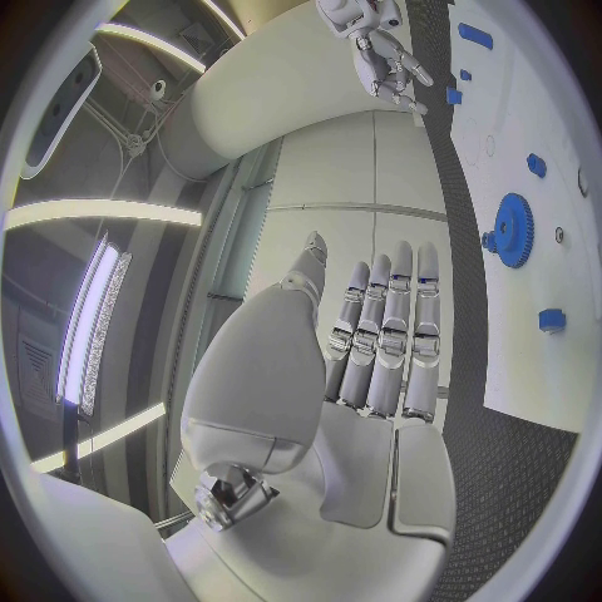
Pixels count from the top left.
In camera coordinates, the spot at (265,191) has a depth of 191.2 cm.
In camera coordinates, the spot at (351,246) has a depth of 101.5 cm.
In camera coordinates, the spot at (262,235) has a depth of 132.2 cm.
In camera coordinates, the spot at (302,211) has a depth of 122.7 cm.
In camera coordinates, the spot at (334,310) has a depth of 98.1 cm.
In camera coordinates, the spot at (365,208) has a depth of 101.8 cm.
